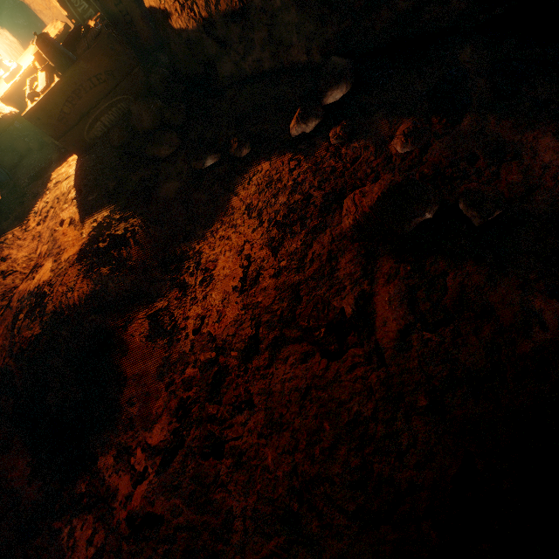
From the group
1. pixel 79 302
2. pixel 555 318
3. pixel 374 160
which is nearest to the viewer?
pixel 555 318

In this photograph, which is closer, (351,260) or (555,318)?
(555,318)

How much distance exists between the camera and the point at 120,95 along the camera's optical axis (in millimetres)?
2650

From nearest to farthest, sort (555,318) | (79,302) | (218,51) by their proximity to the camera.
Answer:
(555,318) < (79,302) < (218,51)

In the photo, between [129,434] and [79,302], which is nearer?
[129,434]

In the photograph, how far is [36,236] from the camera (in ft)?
8.77

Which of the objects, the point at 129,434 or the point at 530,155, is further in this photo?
the point at 129,434

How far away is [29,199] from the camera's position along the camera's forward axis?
2.87 meters

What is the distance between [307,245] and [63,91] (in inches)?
105

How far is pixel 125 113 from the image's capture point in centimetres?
277

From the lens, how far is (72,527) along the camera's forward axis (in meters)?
1.49

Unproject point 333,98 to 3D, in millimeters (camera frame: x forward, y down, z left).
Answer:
(1756, -1139, -337)

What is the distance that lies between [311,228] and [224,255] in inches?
22.4

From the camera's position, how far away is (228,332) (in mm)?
1539

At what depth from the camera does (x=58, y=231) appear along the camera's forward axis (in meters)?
2.34

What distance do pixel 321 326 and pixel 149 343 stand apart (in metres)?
1.06

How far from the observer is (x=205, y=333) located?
1601 millimetres

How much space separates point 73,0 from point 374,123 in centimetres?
313

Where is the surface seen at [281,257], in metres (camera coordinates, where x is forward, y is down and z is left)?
(1.57, -0.13, -0.01)

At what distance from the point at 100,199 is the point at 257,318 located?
5.51 ft

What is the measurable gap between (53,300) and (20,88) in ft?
8.05

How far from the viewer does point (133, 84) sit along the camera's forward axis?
2.63 metres

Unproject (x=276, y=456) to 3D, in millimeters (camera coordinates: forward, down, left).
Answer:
(1164, 737, 13)
